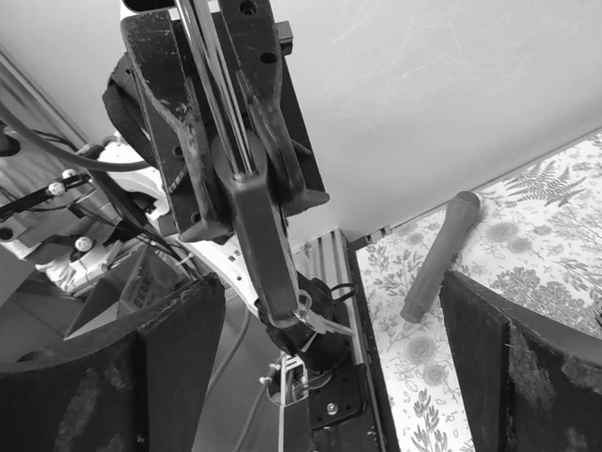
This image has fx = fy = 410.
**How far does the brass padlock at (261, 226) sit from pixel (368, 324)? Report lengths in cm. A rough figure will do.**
51 centimeters

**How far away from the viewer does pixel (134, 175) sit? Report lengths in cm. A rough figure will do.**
43 centimeters

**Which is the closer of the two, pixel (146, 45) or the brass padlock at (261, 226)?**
the brass padlock at (261, 226)

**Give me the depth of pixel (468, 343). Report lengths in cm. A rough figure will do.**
11 centimeters

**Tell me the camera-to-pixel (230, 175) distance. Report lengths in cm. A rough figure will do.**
11 centimeters

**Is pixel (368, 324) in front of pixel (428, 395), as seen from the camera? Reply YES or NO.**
NO

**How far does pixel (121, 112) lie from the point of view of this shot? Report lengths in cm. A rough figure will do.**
27 centimeters

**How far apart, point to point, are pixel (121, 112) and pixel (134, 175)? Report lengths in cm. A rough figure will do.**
17 centimeters

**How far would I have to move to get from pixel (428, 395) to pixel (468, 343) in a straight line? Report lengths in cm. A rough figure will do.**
38 centimeters

